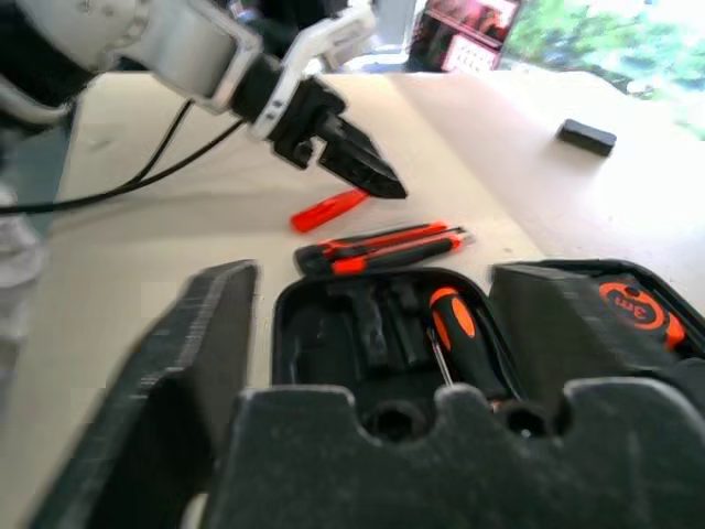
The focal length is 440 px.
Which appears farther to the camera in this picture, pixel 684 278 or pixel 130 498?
pixel 684 278

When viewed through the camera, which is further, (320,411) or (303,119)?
(303,119)

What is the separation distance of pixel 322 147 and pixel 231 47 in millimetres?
159

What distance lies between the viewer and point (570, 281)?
79 millimetres

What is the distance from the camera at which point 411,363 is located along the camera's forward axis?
25.0cm

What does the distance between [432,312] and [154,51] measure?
22.7 cm

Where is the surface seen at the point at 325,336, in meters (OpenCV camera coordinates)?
(-0.013, 0.045, 0.265)

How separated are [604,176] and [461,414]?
0.475 meters

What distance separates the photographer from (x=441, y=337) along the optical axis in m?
0.262

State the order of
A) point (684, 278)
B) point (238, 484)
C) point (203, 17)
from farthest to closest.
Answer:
1. point (684, 278)
2. point (203, 17)
3. point (238, 484)

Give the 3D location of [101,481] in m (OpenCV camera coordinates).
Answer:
(-0.030, 0.027, 0.052)

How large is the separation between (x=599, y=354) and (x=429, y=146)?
1.361ft

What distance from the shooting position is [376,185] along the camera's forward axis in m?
0.330

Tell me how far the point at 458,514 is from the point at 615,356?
0.126ft

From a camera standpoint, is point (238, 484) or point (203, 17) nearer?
point (238, 484)

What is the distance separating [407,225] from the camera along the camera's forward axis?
35.2 cm

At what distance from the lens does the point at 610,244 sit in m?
0.352

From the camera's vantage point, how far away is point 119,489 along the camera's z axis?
2.15 inches

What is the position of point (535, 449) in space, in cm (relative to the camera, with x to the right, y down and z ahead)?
(2.1, 2.1, 4.8)

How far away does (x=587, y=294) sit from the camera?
0.245 feet

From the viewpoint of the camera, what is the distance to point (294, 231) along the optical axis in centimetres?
35.1

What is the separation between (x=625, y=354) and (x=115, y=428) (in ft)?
0.243

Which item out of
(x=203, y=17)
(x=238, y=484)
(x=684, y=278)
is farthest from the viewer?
(x=684, y=278)
